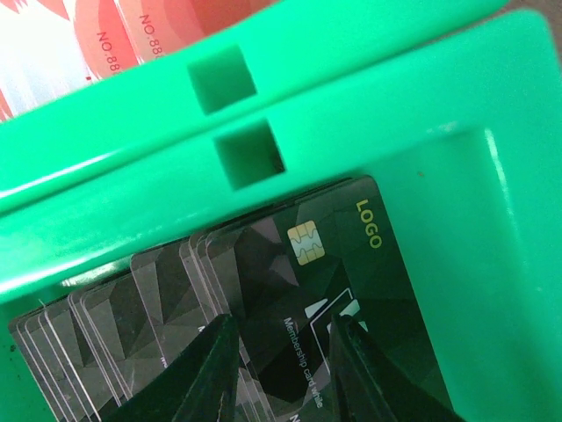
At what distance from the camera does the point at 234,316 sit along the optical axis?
0.324ft

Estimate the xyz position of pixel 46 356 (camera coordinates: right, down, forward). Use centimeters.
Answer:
(-7.6, 4.8, 11.1)

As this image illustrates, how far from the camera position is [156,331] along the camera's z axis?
10.6 centimetres

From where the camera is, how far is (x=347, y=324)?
0.274ft

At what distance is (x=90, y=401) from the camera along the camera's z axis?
4.42 inches

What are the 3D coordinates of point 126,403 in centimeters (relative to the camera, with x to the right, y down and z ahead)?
(-2.4, 3.0, 5.3)

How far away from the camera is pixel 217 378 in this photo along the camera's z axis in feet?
0.24

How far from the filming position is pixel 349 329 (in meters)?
0.08

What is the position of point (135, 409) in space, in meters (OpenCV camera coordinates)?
(-0.022, 0.030, 0.052)

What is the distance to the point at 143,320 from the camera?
108 mm

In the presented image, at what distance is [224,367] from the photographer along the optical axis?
80 millimetres

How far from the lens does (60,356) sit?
11.1cm
